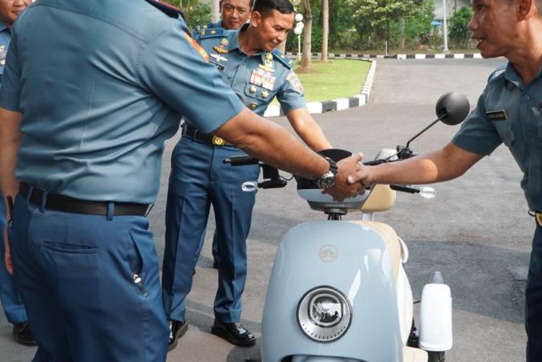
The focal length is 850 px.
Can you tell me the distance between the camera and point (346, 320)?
2796 millimetres

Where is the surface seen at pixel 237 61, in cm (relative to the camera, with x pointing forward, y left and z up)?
(469, 18, 66)

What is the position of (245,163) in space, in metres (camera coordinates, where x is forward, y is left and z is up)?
(3.20, 0.09, 0.06)

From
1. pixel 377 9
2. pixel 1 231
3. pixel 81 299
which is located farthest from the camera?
pixel 377 9

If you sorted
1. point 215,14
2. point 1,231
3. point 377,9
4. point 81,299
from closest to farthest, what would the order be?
point 81,299
point 1,231
point 215,14
point 377,9

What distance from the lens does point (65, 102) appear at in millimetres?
2367

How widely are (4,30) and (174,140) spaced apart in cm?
830

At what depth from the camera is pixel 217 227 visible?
15.3 feet

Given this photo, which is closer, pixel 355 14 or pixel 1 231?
pixel 1 231

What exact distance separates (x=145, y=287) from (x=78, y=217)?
0.91ft

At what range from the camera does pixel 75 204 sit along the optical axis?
2410mm

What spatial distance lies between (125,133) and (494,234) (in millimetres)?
5081

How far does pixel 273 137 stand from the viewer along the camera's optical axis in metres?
2.63

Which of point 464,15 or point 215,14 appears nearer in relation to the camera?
point 215,14

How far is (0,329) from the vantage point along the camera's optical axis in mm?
4959

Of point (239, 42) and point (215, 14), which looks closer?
point (239, 42)

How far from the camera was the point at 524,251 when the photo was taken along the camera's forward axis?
6.36 m

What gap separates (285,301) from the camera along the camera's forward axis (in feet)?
9.48

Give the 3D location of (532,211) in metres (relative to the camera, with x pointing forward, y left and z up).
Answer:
(2.80, -0.87, -0.10)

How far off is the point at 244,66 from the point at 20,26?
2.23 metres

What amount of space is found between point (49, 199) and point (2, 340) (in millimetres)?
2615

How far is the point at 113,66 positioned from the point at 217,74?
31cm

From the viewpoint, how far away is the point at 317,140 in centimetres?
418
